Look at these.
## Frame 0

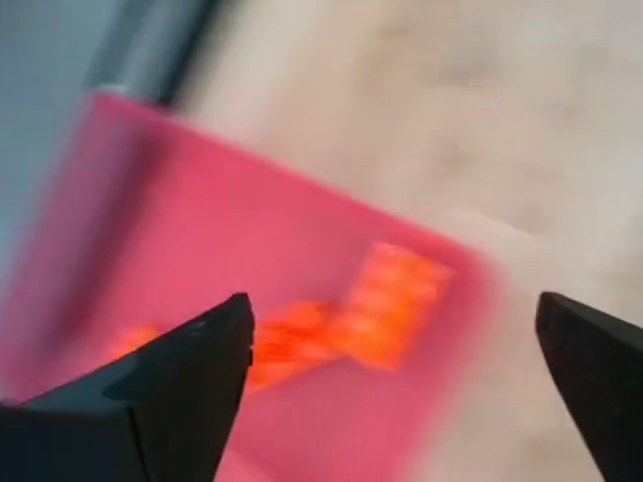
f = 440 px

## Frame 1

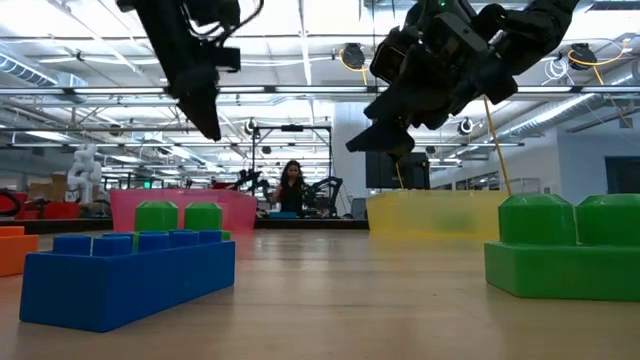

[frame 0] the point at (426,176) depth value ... 0.252 m.
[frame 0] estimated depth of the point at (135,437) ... 0.063 m.
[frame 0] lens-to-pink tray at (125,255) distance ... 0.323 m.
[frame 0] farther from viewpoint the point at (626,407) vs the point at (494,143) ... The point at (494,143).
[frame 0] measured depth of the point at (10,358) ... 0.284 m.
